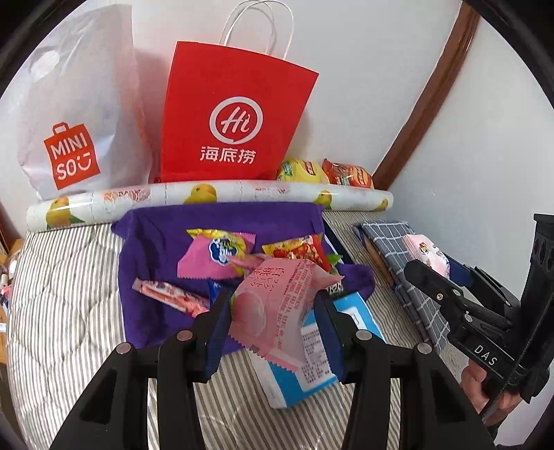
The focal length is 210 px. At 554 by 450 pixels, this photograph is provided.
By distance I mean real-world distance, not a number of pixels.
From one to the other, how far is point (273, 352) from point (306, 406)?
0.179 meters

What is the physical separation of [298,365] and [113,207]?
30.9 cm

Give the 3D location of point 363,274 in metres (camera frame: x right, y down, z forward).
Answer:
(0.147, 0.055, 0.323)

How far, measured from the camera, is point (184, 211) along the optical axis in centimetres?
30.3

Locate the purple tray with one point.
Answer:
(155,249)

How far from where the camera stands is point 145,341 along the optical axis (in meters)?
0.161

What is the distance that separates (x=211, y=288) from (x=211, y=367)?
6.48 inches

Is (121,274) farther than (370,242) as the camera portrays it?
No

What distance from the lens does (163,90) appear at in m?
0.274

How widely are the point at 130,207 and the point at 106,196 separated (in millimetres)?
44

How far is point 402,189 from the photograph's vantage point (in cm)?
64.3

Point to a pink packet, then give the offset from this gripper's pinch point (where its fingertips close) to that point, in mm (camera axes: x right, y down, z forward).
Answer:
(273, 305), offset (0, -3, -29)

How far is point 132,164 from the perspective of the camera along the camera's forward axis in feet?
0.876

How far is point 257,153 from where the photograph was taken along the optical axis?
35.3 cm

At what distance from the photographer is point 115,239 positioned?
10.20 inches

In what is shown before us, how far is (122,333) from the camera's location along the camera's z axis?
0.608ft

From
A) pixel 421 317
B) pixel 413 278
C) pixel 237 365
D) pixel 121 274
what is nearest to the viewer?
pixel 413 278

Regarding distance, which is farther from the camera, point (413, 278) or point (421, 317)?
point (421, 317)

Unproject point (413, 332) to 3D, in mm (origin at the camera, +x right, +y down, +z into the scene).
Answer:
(272, 179, 319)
